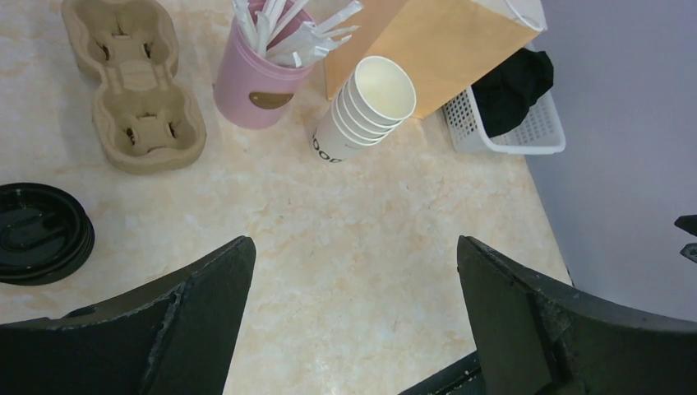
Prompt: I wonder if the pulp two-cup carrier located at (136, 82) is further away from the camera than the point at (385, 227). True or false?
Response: False.

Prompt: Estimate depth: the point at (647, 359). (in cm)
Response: Approx. 5.2 centimeters.

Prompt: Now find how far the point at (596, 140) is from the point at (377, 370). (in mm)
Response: Approx. 661 millimeters.

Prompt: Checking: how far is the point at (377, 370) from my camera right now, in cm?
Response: Approx. 51.5 centimeters.

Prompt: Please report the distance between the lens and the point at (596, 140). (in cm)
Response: Approx. 75.8 centimeters.

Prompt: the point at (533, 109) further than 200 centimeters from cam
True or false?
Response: False.

